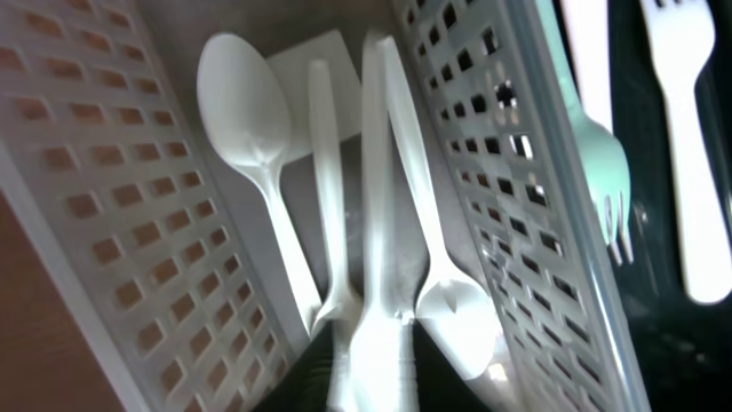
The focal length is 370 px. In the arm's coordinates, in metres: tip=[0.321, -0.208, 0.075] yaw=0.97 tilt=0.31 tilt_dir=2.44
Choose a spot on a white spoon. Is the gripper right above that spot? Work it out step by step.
White spoon: at (243, 104)
Spot straight below the gripper: (361, 254)
Error right in the image ≈ -0.051 m
Error up in the image ≈ 0.068 m
Image right, in the arm's axes = (cos(yaw), sin(yaw)) = (cos(0.97), sin(0.97)) = (0.565, 0.825)
Image up, in the arm's axes = (-sin(yaw), cos(yaw)) = (-0.825, 0.565)
Move = error right × image right + error up × image up = -0.051 × (0.565, 0.825) + 0.068 × (-0.825, 0.565) = (-0.085, -0.004) m
Goal = tip + move = (0.321, -0.208) + (-0.085, -0.004) = (0.236, -0.212) m
Length of the move = √((-0.085)² + (-0.004)²) = 0.085 m
Lined up (within 0.02 m)? 0.085 ≥ 0.02, so no
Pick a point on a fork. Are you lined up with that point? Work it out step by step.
Fork: at (679, 24)
Spot straight below the gripper: (361, 254)
Error right in the image ≈ 0.131 m
Error up in the image ≈ 0.101 m
Image right, in the arm's axes = (cos(yaw), sin(yaw)) = (cos(0.97), sin(0.97)) = (0.565, 0.825)
Image up, in the arm's axes = (-sin(yaw), cos(yaw)) = (-0.825, 0.565)
Move = error right × image right + error up × image up = 0.131 × (0.565, 0.825) + 0.101 × (-0.825, 0.565) = (-0.009, 0.165) m
Goal = tip + move = (0.321, -0.208) + (-0.009, 0.165) = (0.312, -0.043) m
Length of the move = √((-0.009)² + 0.165²) = 0.165 m
Lined up (within 0.02 m)? 0.165 ≥ 0.02, so no
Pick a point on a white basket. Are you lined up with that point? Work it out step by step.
White basket: at (110, 190)
Spot straight below the gripper: (361, 254)
Error right in the image ≈ -0.075 m
Error up in the image ≈ 0.036 m
Image right, in the arm's axes = (cos(yaw), sin(yaw)) = (cos(0.97), sin(0.97)) = (0.565, 0.825)
Image up, in the arm's axes = (-sin(yaw), cos(yaw)) = (-0.825, 0.565)
Move = error right × image right + error up × image up = -0.075 × (0.565, 0.825) + 0.036 × (-0.825, 0.565) = (-0.072, -0.042) m
Goal = tip + move = (0.321, -0.208) + (-0.072, -0.042) = (0.249, -0.250) m
Length of the move = √((-0.072)² + (-0.042)²) = 0.083 m
Lined up (within 0.02 m)? 0.083 ≥ 0.02, so no
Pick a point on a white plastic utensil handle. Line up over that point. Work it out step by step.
White plastic utensil handle: at (702, 227)
Spot straight below the gripper: (361, 254)
Error right in the image ≈ 0.159 m
Error up in the image ≈ 0.014 m
Image right, in the arm's axes = (cos(yaw), sin(yaw)) = (cos(0.97), sin(0.97)) = (0.565, 0.825)
Image up, in the arm's axes = (-sin(yaw), cos(yaw)) = (-0.825, 0.565)
Move = error right × image right + error up × image up = 0.159 × (0.565, 0.825) + 0.014 × (-0.825, 0.565) = (0.078, 0.139) m
Goal = tip + move = (0.321, -0.208) + (0.078, 0.139) = (0.399, -0.069) m
Length of the move = √(0.078² + 0.139²) = 0.159 m
Lined up to begin with (within 0.02 m)? 0.159 ≥ 0.02, so no
